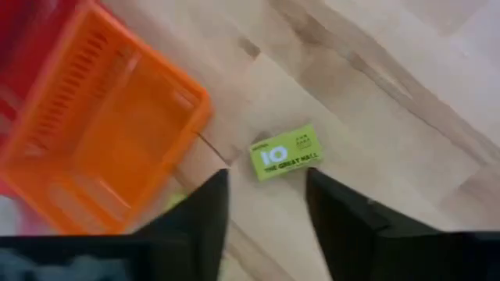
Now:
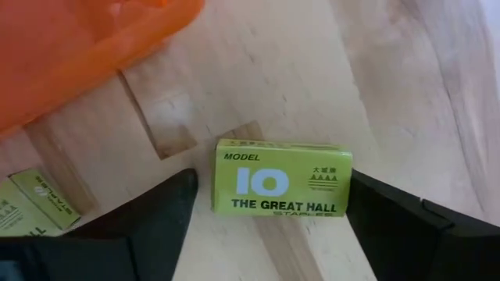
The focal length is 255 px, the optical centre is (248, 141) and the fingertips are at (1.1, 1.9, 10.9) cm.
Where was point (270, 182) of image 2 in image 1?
[278, 153]
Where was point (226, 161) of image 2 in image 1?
[255, 153]
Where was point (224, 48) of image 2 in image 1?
[236, 104]
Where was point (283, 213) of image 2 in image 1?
[292, 167]
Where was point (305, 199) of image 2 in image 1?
[299, 155]
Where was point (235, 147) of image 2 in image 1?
[256, 144]
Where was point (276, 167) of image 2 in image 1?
[278, 145]
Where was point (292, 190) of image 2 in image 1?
[290, 153]
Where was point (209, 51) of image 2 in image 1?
[230, 108]
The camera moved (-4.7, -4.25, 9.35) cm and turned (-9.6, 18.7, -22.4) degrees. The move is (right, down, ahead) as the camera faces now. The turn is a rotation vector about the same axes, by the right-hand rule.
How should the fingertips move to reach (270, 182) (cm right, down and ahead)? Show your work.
In image 1: (278, 153)
Lens distortion: small
Corrected for the turn = (278, 153) rotated by (9.6, -18.7, 22.4) degrees = (197, 105)
Disparity in y = 105 − 182 = -77 px
Pixels from centre = 105 − 141 = -36 px
Depth = (focal length × move down − pixels from centre × move ahead) / disparity = (255 × (-4.25) − (-36) × 9.35) / (-77) = (-1083.75 − (-336.6)) / (-77) = -747.15 / (-77) = 9.7 cm
Right of the camera = (x − centre x) × depth / focal length = (270 − 248) × 9.7 / 255 = 0.8 cm
Down from the camera = (y − centre y) × depth / focal length = (182 − 141) × 9.7 / 255 = 1.6 cm
Offset = (right, down, depth) − fingertips = (0.8, 1.6, 9.7) − (1.1, 1.9, 10.9) = (-0.3, -0.3, -1.2) cm
Between the fingers? yes
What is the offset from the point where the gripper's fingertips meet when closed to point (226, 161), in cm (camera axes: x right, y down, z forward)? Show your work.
In image 1: (255, 153)
Lens distortion: small
Corrected for the turn = (255, 153) rotated by (9.6, -18.7, 22.4) degrees = (174, 95)
Disparity in y = 95 − 161 = -66 px
Pixels from centre = 95 − 141 = -46 px
Depth = (focal length × move down − pixels from centre × move ahead) / disparity = (255 × (-4.25) − (-46) × 9.35) / (-66) = (-1083.75 − (-430.1)) / (-66) = -653.65 / (-66) = 9.9 cm
Right of the camera = (x − centre x) × depth / focal length = (226 − 248) × 9.9 / 255 = -0.9 cm
Down from the camera = (y − centre y) × depth / focal length = (161 − 141) × 9.9 / 255 = 0.8 cm
Offset = (right, down, depth) − fingertips = (-0.9, 0.8, 9.9) − (1.1, 1.9, 10.9) = (-2.0, -1.1, -1.0) cm
Between the fingers? maybe
